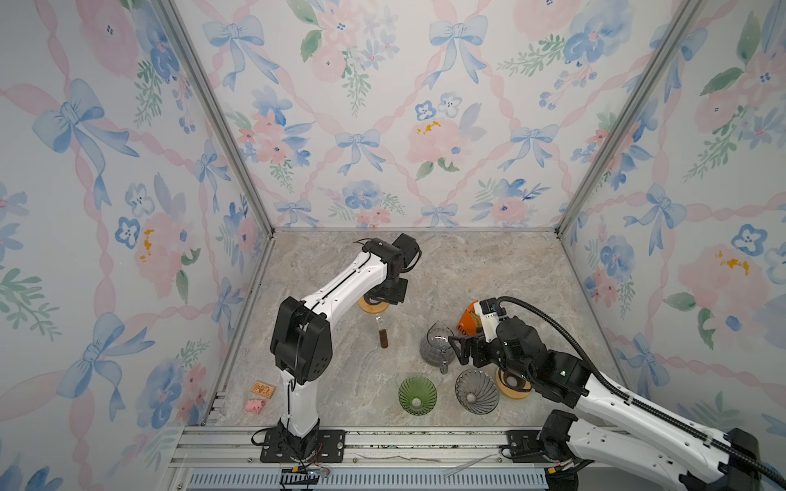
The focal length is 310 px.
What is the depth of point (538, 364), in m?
0.569
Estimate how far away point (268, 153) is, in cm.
102.0
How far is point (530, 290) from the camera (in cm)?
107.0
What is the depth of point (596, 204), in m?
1.086
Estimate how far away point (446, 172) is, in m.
1.085
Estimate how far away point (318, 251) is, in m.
1.176
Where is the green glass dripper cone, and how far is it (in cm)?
(417, 395), 82.7 cm
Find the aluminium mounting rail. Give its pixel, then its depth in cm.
(459, 453), 75.4 cm
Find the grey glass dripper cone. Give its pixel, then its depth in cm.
(475, 389), 82.0 cm
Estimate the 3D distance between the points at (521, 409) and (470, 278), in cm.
44.2
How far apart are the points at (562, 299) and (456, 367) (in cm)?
45.7
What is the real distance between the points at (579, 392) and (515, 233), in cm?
83.1
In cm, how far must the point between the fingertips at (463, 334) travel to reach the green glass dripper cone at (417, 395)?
21.7
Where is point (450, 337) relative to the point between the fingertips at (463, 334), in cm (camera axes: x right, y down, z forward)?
-3.9, -0.1, -3.8
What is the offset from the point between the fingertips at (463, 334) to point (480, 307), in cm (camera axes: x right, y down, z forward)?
2.1, -8.0, -8.3
